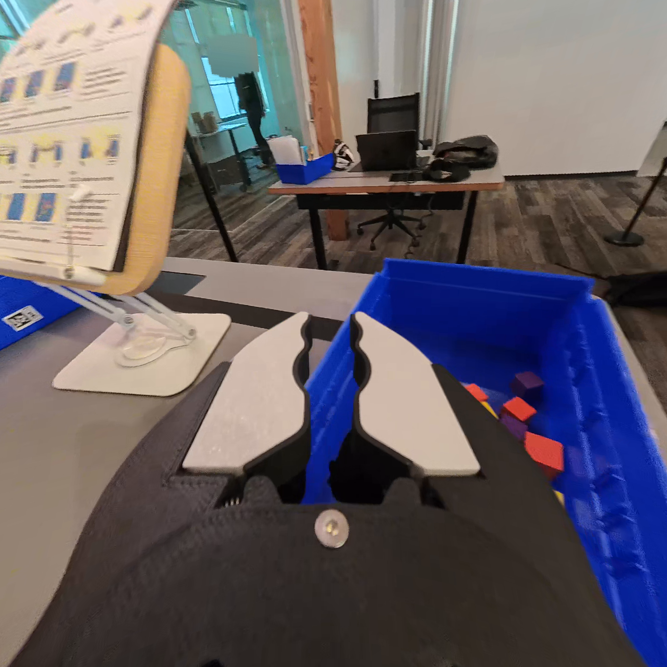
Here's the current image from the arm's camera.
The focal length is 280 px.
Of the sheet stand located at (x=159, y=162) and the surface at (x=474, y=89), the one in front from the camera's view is the sheet stand located at (x=159, y=162).
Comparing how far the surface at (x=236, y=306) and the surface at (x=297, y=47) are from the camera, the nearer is the surface at (x=236, y=306).
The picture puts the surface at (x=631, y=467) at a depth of 166mm.
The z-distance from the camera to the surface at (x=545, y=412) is 280mm.
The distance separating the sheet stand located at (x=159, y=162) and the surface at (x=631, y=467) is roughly 414mm.
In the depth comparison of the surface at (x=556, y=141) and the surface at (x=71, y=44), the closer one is the surface at (x=71, y=44).
